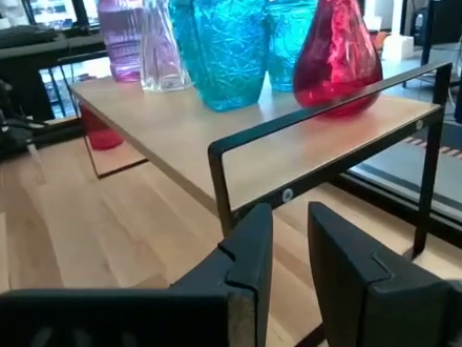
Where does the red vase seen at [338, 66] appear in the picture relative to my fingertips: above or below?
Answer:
above
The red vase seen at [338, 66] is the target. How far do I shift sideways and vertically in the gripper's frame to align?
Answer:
right: 46 mm, up: 32 mm
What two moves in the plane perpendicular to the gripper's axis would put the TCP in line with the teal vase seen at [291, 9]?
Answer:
right: 18 mm, up: 72 mm
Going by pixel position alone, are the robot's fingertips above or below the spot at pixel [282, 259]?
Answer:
above
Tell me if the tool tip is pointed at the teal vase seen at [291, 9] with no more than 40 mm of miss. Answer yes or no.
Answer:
no
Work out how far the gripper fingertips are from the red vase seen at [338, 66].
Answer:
162 mm
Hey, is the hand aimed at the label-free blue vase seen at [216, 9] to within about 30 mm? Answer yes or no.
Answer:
no
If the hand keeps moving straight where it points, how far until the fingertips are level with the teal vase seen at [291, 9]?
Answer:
225 mm
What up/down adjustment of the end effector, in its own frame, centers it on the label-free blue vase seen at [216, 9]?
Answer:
up: 70 mm
